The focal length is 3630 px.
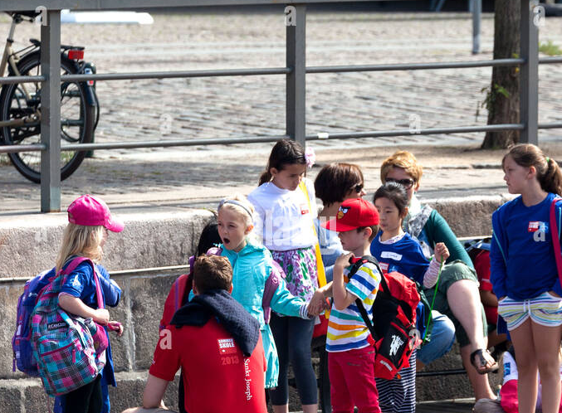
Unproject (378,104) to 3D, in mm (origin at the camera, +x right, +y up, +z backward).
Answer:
(720, 754, -26938)

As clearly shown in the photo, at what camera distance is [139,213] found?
59.7 feet

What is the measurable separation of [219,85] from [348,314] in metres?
13.5

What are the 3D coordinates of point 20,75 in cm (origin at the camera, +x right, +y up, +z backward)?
(-147, 74, -2054)

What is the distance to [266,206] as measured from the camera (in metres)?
16.6

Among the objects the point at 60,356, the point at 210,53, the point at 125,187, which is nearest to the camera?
the point at 60,356

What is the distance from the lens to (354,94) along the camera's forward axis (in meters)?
27.9

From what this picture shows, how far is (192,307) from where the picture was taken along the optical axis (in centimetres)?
1443

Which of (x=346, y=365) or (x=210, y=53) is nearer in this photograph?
(x=346, y=365)

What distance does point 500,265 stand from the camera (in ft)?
53.5

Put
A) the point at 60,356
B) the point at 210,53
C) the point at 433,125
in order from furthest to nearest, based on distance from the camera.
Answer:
1. the point at 210,53
2. the point at 433,125
3. the point at 60,356

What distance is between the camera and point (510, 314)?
1621cm

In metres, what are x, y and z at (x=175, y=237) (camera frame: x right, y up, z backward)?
(-0.52, -0.15, -18.03)

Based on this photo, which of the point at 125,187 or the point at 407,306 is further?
the point at 125,187

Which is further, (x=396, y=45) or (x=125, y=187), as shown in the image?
(x=396, y=45)

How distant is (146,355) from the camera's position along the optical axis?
1799 centimetres

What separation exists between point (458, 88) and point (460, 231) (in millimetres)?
10121

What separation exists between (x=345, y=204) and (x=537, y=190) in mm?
846

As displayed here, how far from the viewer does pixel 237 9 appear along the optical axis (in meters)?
41.0

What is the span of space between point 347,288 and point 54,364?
51.6 inches

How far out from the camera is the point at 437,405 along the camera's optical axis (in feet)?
64.1

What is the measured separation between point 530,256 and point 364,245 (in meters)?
0.79

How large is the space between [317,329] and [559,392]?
6.36ft
